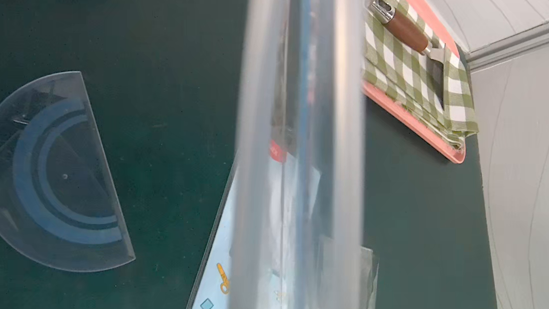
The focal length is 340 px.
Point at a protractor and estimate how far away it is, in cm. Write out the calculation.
Location: (54, 172)
Endpoints: (16, 90), (70, 271)
Size in pixels = √((70 − 16)² + (271 − 90)²) = 189 px
Real size ≈ 9.1 cm
Depth = focal length × real size / size in pixels = 340 × 9.1 / 189 = 16.4 cm
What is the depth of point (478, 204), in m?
0.596
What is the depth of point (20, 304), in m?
0.159
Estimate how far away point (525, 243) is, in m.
0.616
